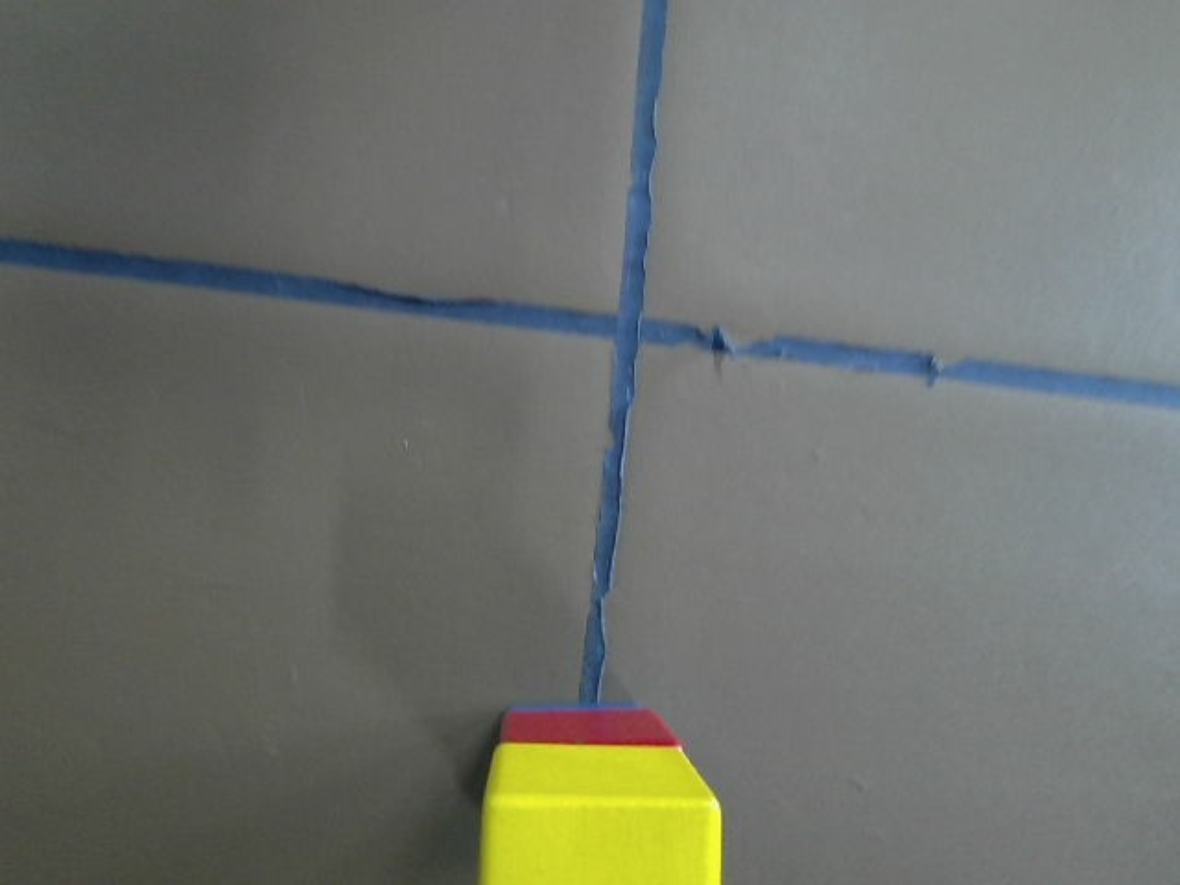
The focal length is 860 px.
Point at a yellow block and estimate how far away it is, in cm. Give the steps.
Pixel: (576, 815)
Opposite edges: (483, 814), (719, 814)
Span in pixels = 719 - 483 = 236 px
Physical span ≈ 5.9 cm
Distance from the camera = focal length · physical span / span in pixels = 860 · 5.9 / 236 = 21.5 cm
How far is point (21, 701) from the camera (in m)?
0.30
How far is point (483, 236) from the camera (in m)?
0.34
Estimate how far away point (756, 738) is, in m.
0.33
